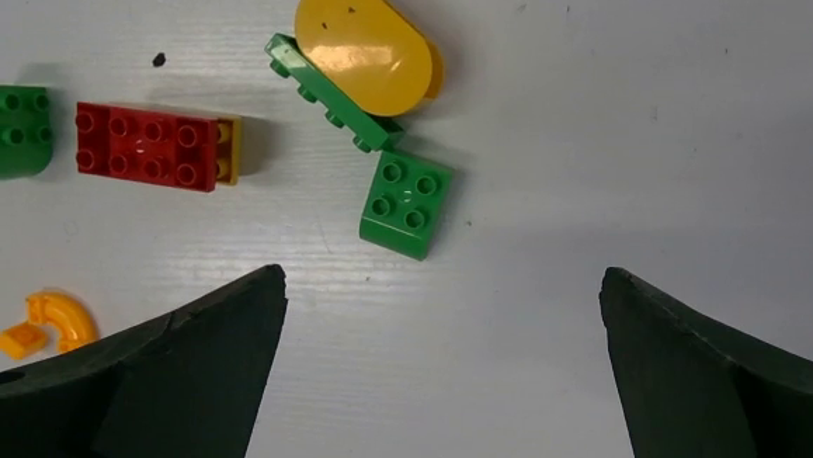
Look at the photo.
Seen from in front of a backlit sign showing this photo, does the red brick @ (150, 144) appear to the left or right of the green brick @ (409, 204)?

Left.

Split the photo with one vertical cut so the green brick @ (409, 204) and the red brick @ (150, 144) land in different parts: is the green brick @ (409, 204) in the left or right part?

Right.

